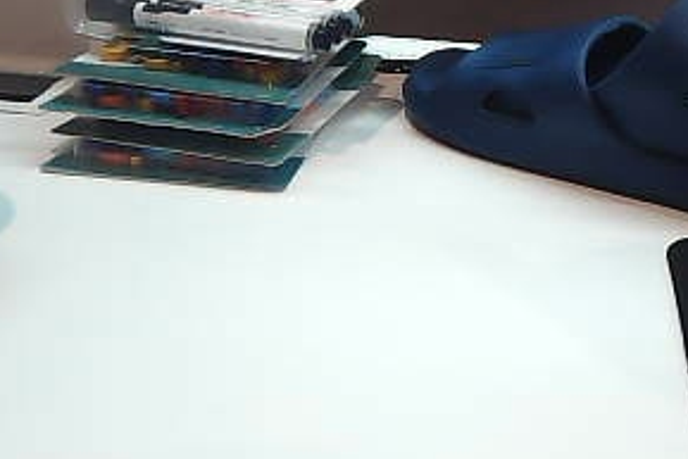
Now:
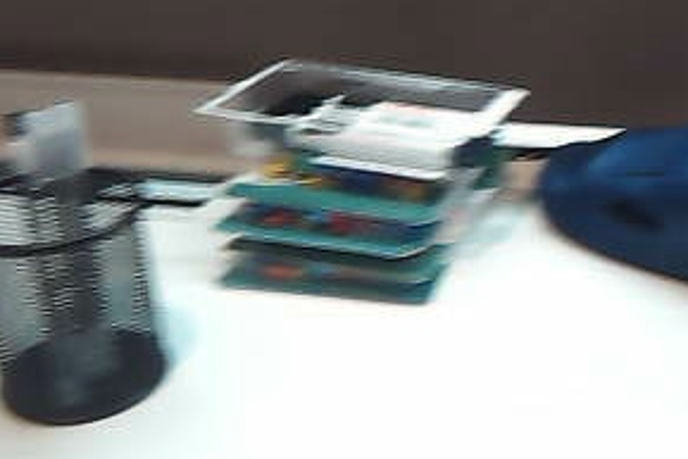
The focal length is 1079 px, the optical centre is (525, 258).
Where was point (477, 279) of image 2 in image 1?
[336, 174]
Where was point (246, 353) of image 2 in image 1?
[72, 230]
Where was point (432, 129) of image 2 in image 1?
[289, 10]
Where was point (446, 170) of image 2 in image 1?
[305, 50]
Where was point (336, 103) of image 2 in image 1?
out of view
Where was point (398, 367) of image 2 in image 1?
[245, 245]
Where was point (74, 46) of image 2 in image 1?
out of view
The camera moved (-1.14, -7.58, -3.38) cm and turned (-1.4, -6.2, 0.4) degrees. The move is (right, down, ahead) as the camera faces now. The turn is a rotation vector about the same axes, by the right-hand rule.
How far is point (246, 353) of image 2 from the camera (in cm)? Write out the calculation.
Same point in image 1: (72, 230)
Lens distortion: small
Without the rotation = (72, 230) rotated by (1.4, 6.2, -0.4) degrees = (203, 208)
Shift in y = 208 - 353 = -145 px
Pixels from centre = 208 - 258 = -50 px
Depth = (focal length · move down - pixels from centre · move ahead) / shift = (1079 · (-7.58) - (-50) · (-3.38)) / (-145) = (-8178.82 - 169) / (-145) = -8347.82 / (-145) = 57.6 cm
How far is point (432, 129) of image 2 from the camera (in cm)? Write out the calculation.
Same point in image 1: (289, 10)
Lens distortion: small
Without the rotation = (289, 10) rotated by (1.4, 6.2, -0.4) degrees = (406, -12)
Shift in y = -12 - 129 = -141 px
Pixels from centre = -12 - 258 = -270 px
Depth = (focal length · move down - pixels from centre · move ahead) / shift = (1079 · (-7.58) - (-270) · (-3.38)) / (-141) = (-8178.82 - 912.6) / (-141) = -9091.42 / (-141) = 64.5 cm
